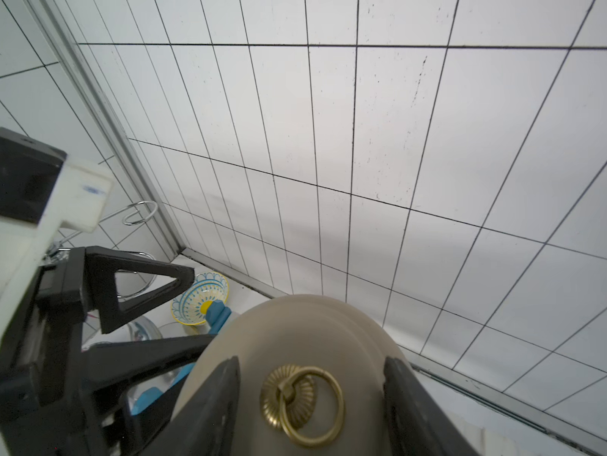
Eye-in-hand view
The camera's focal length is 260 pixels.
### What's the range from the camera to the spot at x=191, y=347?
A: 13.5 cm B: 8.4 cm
A

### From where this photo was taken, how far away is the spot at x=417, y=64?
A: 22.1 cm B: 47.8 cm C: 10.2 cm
A

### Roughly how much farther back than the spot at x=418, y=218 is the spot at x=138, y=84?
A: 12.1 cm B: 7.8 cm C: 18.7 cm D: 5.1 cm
A

